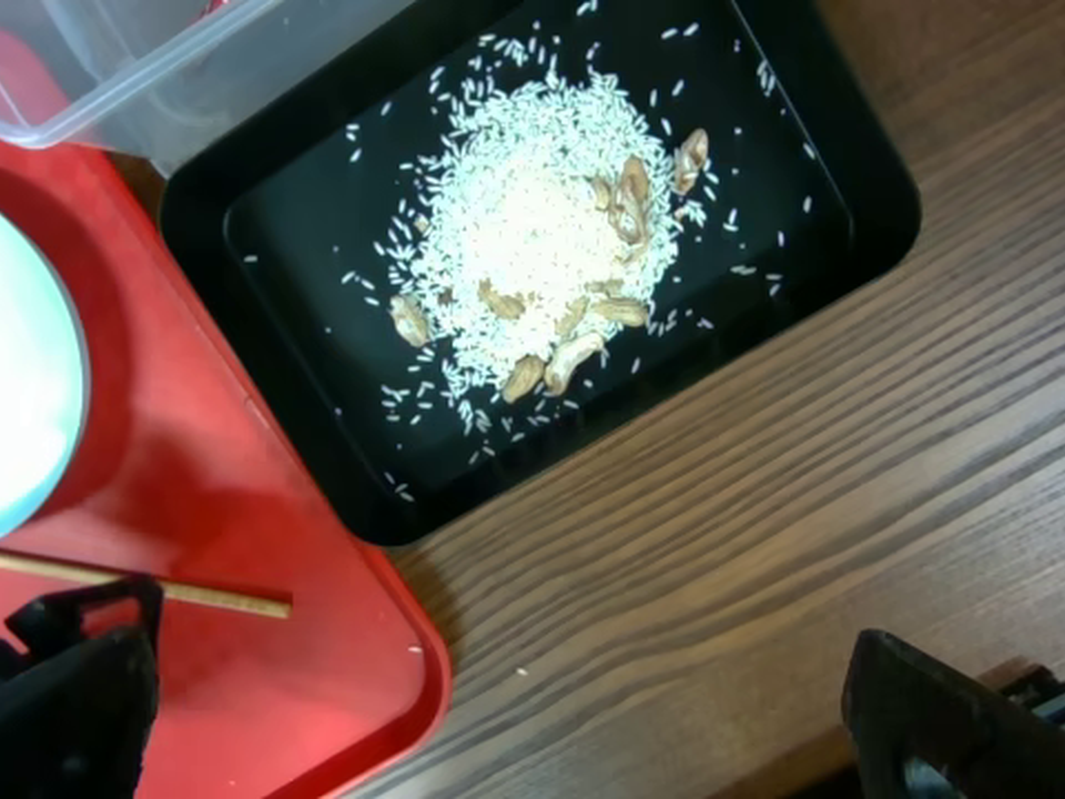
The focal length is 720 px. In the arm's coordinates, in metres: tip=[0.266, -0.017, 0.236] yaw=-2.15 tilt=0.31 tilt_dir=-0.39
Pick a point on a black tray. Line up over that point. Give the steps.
Black tray: at (271, 203)
Going straight down, the gripper lands at: (533, 409)
Gap right in the picture ≈ -0.123 m
Gap up in the picture ≈ 0.095 m
Picture right, in the arm's axes = (cos(yaw), sin(yaw)) = (cos(-2.15), sin(-2.15)) = (-0.547, -0.837)
Picture up, in the arm's axes = (-sin(yaw), cos(yaw)) = (0.837, -0.547)
Move = gap right × picture right + gap up × picture up = -0.123 × (-0.547, -0.837) + 0.095 × (0.837, -0.547) = (0.147, 0.051) m
Goal = tip + move = (0.266, -0.017) + (0.147, 0.051) = (0.413, 0.034) m
Distance to move = √(0.147² + 0.051²) = 0.156 m
Lined up to begin with (within 0.02 m)? 0.156 ≥ 0.02, so no
